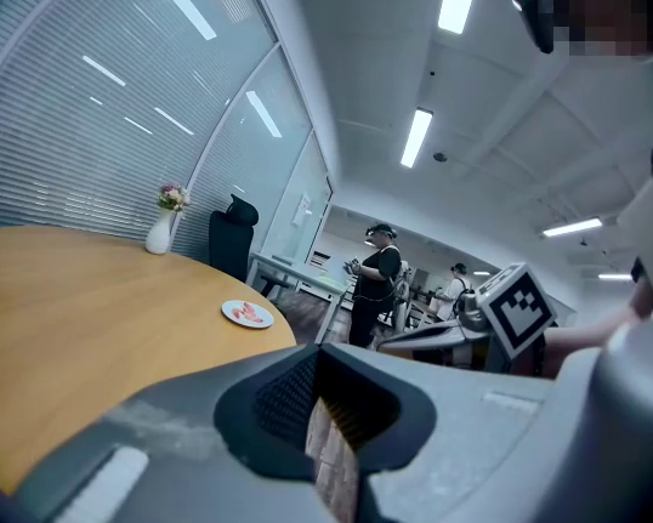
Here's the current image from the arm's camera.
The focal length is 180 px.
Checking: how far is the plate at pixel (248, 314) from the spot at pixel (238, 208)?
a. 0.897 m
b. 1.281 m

a. 0.897 m

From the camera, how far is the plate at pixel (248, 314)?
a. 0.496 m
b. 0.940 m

a. 0.496 m

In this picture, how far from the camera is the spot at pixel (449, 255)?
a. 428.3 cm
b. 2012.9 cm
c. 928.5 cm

a. 428.3 cm

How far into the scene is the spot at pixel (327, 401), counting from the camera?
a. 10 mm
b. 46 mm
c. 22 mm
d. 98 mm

d. 98 mm

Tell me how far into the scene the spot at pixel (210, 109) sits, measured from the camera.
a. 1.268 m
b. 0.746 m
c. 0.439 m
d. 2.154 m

b. 0.746 m

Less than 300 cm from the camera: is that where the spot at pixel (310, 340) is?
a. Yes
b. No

a. Yes

